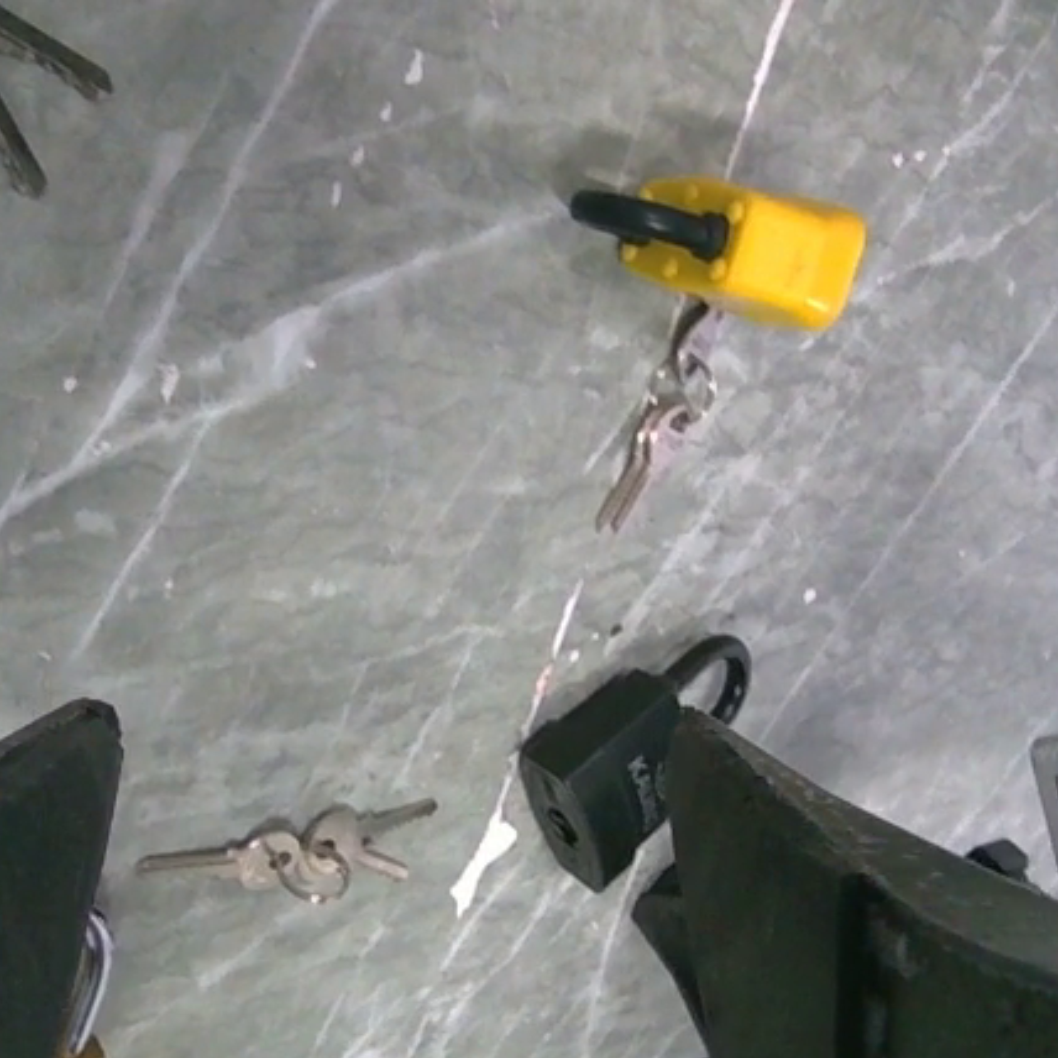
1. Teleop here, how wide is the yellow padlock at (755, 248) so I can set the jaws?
2.5 cm
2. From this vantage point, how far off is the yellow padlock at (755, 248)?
23.5 cm
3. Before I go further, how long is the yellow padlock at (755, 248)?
6.7 cm
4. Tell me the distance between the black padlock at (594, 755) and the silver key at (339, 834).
7.6 cm
